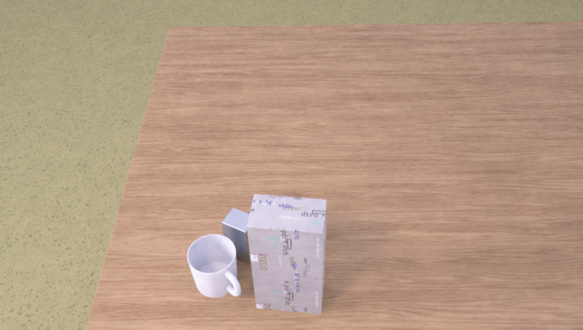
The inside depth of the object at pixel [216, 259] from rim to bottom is 7 centimeters.
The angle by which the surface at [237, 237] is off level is 90 degrees.
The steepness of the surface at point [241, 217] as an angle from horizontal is 0 degrees.
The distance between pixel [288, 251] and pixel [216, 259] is 21 centimeters.
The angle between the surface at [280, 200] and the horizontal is 0 degrees.
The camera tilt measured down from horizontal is 45 degrees.
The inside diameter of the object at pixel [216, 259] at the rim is 7 centimeters.
